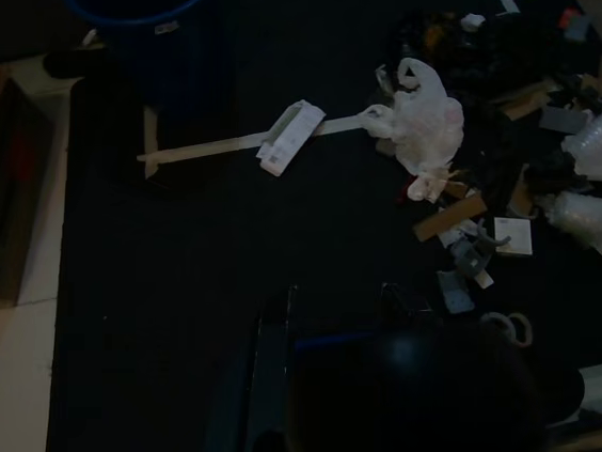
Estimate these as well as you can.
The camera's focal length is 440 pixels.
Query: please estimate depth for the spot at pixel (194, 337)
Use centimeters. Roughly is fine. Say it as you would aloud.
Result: Sixty-seven centimetres
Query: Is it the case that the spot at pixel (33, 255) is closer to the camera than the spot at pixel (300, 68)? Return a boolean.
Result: True
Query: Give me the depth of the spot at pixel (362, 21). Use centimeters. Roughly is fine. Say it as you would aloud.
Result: Ninety-five centimetres
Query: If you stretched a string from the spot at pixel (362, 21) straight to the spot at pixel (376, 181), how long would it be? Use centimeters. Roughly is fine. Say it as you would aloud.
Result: Forty-one centimetres
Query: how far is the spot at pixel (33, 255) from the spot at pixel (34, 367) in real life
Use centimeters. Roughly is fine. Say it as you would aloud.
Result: Nineteen centimetres
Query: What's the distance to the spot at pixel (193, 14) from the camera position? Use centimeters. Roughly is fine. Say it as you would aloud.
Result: Sixty-eight centimetres
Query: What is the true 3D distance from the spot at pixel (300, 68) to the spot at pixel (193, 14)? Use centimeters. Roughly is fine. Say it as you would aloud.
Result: Twenty-seven centimetres
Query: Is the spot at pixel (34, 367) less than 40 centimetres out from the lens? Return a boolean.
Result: False
